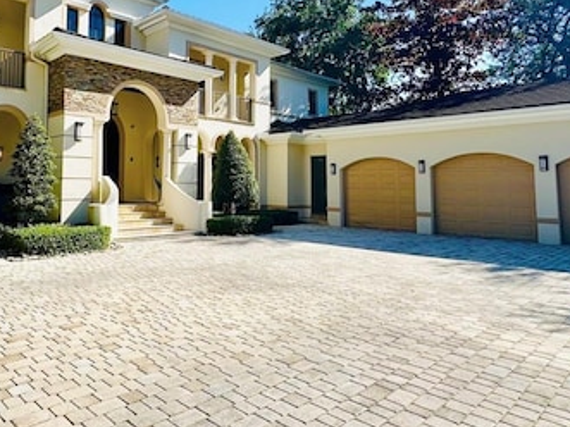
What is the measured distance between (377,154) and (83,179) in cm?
978

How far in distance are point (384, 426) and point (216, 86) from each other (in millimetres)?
15954

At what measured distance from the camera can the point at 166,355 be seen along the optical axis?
14.4 feet

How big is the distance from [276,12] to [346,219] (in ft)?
57.2

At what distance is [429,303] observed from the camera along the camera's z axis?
6.77 m

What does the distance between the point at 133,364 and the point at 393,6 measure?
24706mm

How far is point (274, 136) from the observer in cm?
1848

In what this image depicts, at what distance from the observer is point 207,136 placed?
1617 centimetres

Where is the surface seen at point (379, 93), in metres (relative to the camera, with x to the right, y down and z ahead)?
(5.62, -7.66, 27.66)

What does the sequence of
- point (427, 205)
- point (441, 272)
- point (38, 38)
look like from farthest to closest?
point (427, 205)
point (38, 38)
point (441, 272)

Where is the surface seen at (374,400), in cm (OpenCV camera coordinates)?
(64, 141, 385)

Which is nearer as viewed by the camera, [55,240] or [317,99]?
[55,240]

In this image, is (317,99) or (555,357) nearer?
(555,357)

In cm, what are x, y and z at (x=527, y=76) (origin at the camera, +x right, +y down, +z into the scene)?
(1287, -775, 2557)

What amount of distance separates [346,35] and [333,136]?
12326mm

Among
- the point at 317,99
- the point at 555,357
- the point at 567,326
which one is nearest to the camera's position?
the point at 555,357

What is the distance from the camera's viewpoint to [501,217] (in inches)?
540

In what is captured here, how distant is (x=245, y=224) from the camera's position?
13.5 metres

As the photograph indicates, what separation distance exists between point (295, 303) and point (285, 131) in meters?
13.1

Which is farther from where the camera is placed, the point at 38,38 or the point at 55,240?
the point at 38,38

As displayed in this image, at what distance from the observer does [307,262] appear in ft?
31.2

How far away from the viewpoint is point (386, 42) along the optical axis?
24580 mm

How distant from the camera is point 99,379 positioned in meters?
3.77
